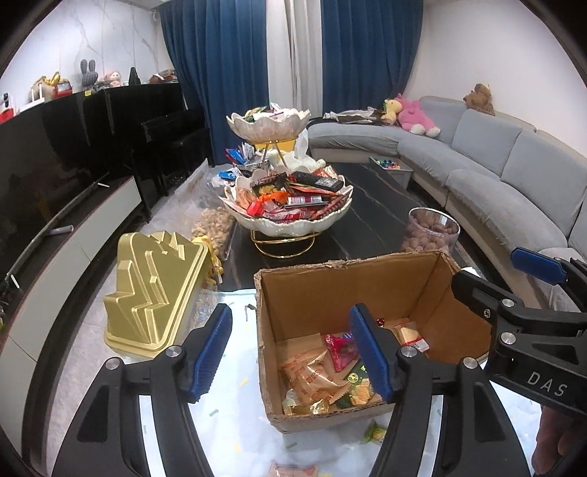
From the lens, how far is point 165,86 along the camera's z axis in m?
1.583

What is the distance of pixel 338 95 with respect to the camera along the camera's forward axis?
202.6 cm

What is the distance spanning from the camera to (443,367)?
6.6 centimetres

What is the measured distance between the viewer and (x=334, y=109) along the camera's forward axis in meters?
2.122

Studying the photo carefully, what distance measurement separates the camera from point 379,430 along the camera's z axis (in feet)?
0.646

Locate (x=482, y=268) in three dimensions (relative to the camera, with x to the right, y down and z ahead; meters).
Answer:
(1.057, 0.106, 0.905)

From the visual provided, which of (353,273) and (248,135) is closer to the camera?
(353,273)

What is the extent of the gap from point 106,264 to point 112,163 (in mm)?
737

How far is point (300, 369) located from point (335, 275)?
0.119 m

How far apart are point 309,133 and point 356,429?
1.908 metres

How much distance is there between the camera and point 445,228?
13.02 inches

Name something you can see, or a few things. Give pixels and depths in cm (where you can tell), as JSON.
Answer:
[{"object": "two-tier shell-shaped snack stand", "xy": [294, 217]}, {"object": "gold mountain-shaped tin", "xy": [158, 294], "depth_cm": 23.6}, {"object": "green packet", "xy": [374, 433], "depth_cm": 19.5}, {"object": "open cardboard box", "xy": [415, 290], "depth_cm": 28.0}]

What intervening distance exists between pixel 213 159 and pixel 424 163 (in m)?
2.121

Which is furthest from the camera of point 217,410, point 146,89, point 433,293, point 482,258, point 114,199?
point 146,89

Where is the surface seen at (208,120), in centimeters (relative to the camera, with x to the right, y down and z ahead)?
(-89.7, -141.1, 206.6)

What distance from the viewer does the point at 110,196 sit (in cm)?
100.7

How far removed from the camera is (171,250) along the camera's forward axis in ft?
0.928

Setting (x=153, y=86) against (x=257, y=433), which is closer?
(x=257, y=433)
